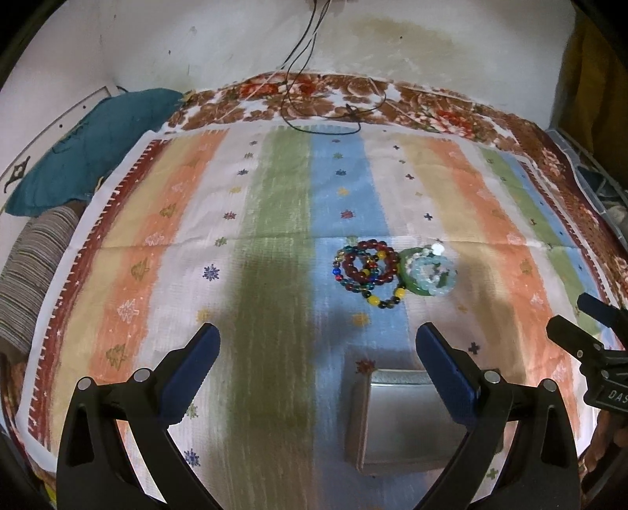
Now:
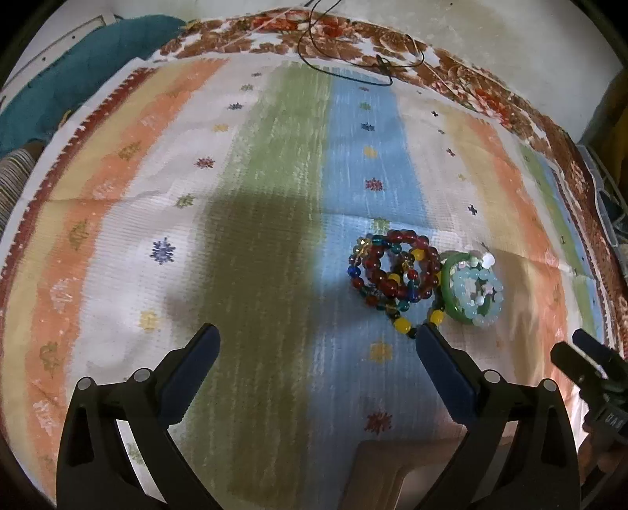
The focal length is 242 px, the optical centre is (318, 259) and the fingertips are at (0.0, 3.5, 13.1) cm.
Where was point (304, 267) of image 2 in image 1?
[303, 273]
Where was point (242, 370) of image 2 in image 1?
[268, 334]
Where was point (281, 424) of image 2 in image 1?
[295, 367]
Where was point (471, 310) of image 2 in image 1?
[427, 284]
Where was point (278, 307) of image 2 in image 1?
[288, 297]
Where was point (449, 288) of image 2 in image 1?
[407, 273]
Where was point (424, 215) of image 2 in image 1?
[385, 228]
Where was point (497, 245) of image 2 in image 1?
[452, 238]
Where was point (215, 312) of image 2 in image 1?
[249, 305]
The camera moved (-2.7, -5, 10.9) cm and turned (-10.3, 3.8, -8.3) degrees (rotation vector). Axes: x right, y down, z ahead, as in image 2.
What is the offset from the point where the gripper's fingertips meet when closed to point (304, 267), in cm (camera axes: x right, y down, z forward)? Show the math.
In image 1: (303, 273)
Lens distortion: small
Corrected for the turn = (303, 273) rotated by (10.3, -3.8, 8.3) degrees = (288, 226)
Shift in y = 226 - 267 = -41 px
Pixels from centre = 226 - 259 = -33 px
Depth = (focal length * move down - pixels from centre * move ahead) / shift = (242 * (-5) - (-33) * 10.9) / (-41) = (-1210 - (-359.7)) / (-41) = -850.3 / (-41) = 20.7 cm
Right of the camera = (x - centre x) * depth / focal length = (304 - 318) * 20.7 / 242 = -1.2 cm
Down from the camera = (y - centre y) * depth / focal length = (267 - 259) * 20.7 / 242 = 0.7 cm
Offset = (right, down, depth) - fingertips = (-1.2, 0.7, 20.7) - (0.0, 3.5, 13.1) = (-1.2, -2.8, 7.6) cm
Would the fingertips close on that exact spot? no
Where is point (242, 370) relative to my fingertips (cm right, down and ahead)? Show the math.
In image 1: (268, 334)
Lens distortion: too large to triangulate
Estimated depth ≈ 15.2 cm
Right of the camera ≈ -5.4 cm
Down from the camera ≈ 7.9 cm
Offset = (right, down, depth) - fingertips = (-5.4, 7.9, 15.2) - (0.0, 3.5, 13.1) = (-5.4, 4.4, 2.1) cm
Would the fingertips close on that exact spot? no
